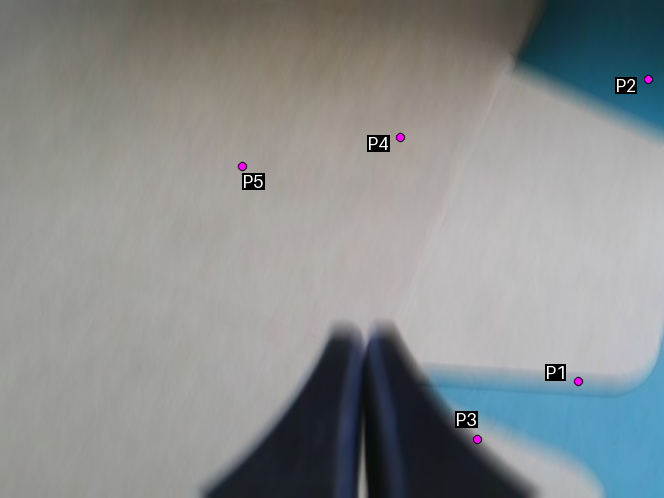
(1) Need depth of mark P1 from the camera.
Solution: 0.239 m.
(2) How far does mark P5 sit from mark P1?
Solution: 0.181 m.
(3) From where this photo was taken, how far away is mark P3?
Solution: 0.234 m.
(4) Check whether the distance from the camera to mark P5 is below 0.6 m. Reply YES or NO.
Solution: YES.
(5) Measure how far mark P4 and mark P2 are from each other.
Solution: 0.130 m.
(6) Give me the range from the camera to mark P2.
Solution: 0.305 m.
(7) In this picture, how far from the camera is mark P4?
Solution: 0.305 m.
